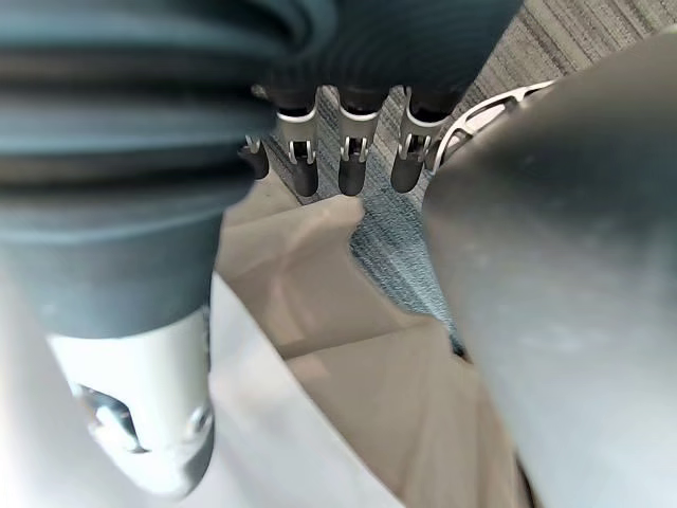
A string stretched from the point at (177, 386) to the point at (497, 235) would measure 0.10 metres.
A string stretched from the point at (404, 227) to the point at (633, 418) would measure 0.52 metres.
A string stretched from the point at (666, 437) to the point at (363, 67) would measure 0.11 metres.
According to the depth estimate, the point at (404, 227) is 0.59 metres from the camera.
